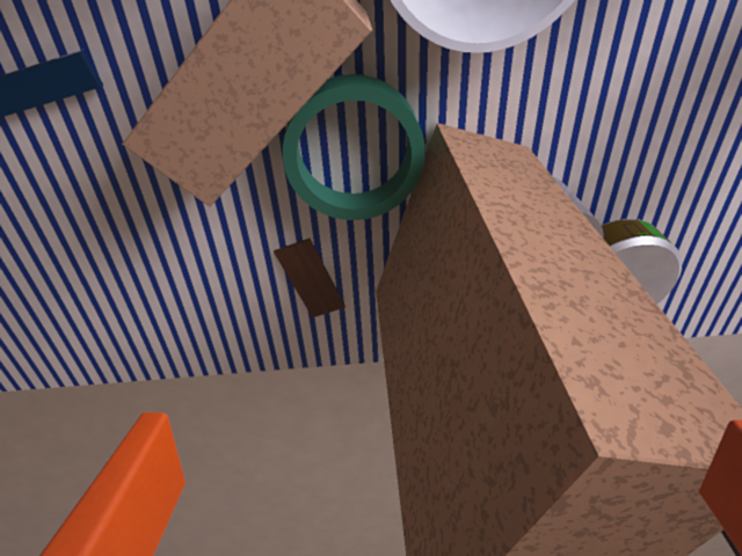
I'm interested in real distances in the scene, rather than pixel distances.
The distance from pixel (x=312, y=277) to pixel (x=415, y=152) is 5.6 in.
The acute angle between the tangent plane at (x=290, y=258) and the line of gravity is 90 deg.
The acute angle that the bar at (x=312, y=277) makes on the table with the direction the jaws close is 71 deg.
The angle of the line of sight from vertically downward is 37 deg.
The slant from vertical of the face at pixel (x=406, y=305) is 0 deg.
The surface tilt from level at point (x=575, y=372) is 90 deg.
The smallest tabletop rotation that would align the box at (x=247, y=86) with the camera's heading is 51 deg.
